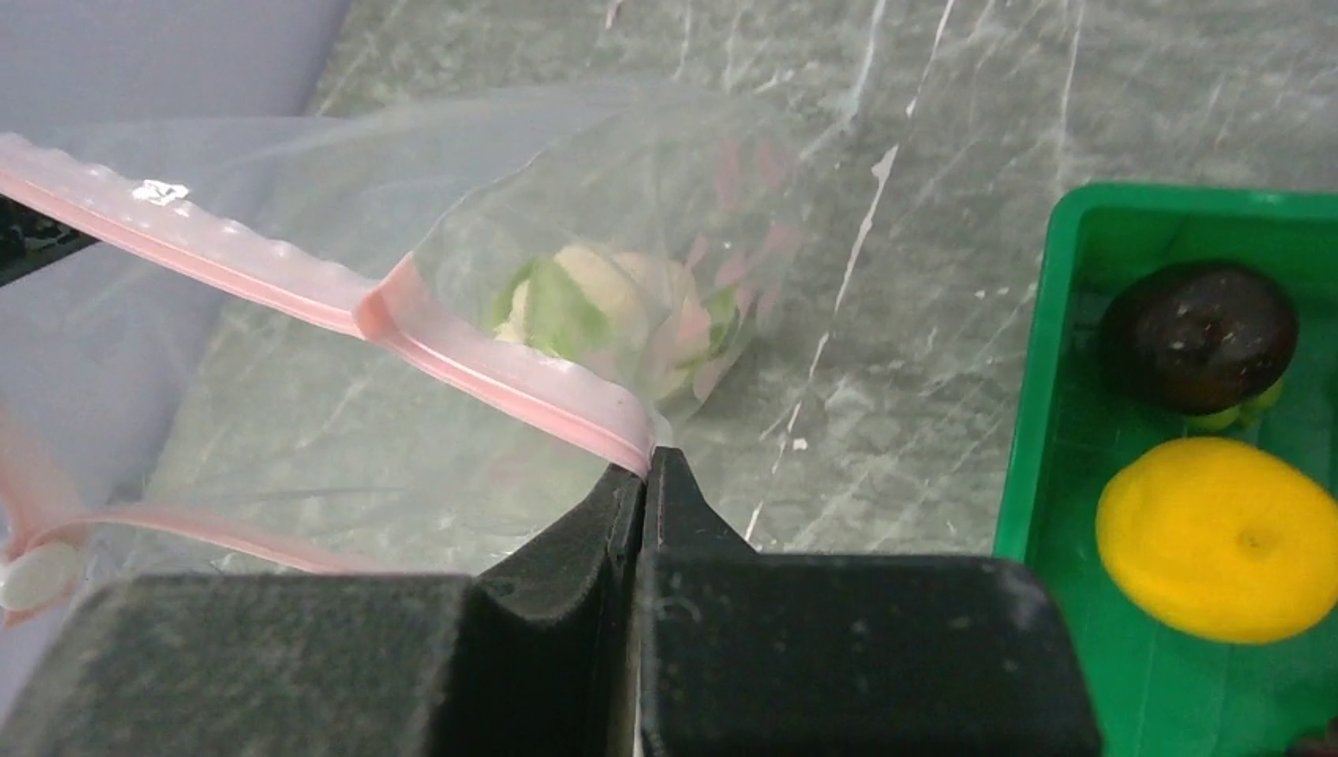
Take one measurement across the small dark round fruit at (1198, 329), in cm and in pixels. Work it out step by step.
True size ≈ 6.1 cm
Edges: (1198, 262), (1198, 415)
Size in pixels = 415 - 262 = 153 px
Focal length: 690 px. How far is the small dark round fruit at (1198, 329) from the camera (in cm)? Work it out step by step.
Depth = focal length · true size / size in pixels = 690 · 6.1 / 153 = 27.5 cm
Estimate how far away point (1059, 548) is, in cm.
31.5
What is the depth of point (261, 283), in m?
0.137
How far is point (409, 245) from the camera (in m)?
0.511
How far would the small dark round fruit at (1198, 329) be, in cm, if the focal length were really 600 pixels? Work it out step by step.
Depth = focal length · true size / size in pixels = 600 · 6.1 / 153 = 23.9 cm
